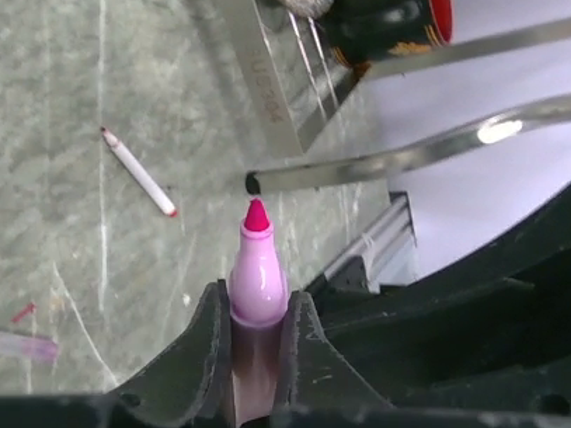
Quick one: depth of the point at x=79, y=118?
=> It's roughly 14.2in from the lens.
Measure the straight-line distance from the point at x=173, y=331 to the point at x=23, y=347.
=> I'd say 4.9in.
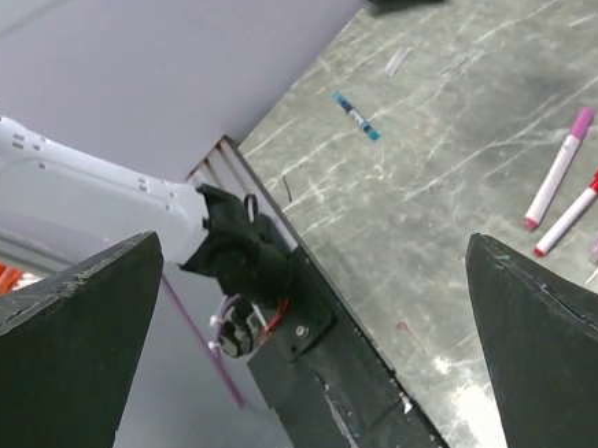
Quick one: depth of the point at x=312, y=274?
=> It's roughly 23.7in from the lens.
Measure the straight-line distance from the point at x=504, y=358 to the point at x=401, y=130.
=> I'd say 20.4in.
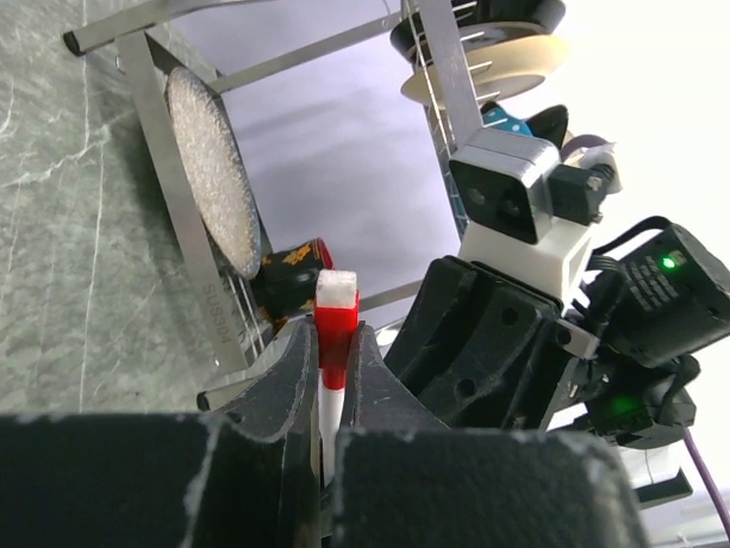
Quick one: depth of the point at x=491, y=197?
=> It's roughly 7.9in from the lens.
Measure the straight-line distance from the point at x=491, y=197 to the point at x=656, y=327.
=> I'd say 4.1in.
